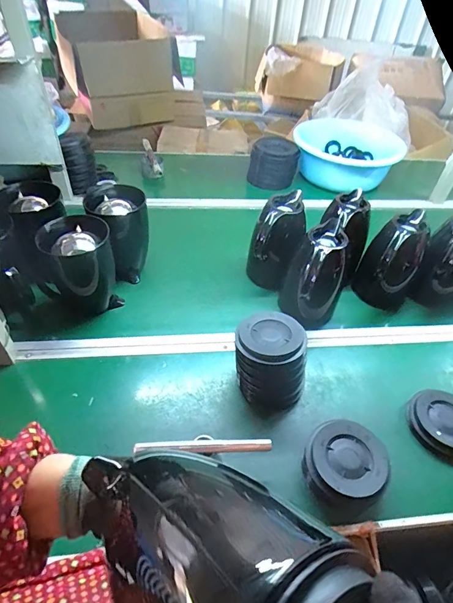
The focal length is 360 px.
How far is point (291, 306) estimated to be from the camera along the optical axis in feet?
2.651

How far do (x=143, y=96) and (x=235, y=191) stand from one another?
667 millimetres

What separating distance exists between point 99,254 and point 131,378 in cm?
24.6

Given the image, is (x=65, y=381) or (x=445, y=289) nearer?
(x=65, y=381)

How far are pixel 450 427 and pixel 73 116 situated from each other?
195.5cm

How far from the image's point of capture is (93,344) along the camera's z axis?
0.725 m

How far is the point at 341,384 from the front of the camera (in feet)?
2.328

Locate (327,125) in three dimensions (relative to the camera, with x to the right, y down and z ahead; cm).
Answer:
(37.9, -65.8, 136.3)

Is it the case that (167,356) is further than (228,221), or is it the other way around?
(228,221)

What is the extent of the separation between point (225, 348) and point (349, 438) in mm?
285

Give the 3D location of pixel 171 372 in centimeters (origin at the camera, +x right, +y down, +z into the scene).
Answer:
(-10.6, 13.7, 70.0)

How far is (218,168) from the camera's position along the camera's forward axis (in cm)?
133.1

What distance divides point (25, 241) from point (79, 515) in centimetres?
54.4

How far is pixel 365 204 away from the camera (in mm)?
826

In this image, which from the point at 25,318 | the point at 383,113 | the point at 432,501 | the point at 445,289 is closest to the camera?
the point at 432,501

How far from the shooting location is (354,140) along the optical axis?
4.512 feet

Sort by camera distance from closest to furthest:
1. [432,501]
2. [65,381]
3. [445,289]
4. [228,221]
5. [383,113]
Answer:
[432,501], [65,381], [445,289], [228,221], [383,113]

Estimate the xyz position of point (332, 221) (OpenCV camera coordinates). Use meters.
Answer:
(0.217, -0.164, 0.750)

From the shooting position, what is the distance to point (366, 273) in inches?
35.05

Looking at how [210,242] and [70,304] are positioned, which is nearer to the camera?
[70,304]

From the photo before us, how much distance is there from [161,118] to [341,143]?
0.878 metres

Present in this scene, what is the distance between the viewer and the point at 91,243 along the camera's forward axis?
0.708m

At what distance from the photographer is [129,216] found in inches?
30.76
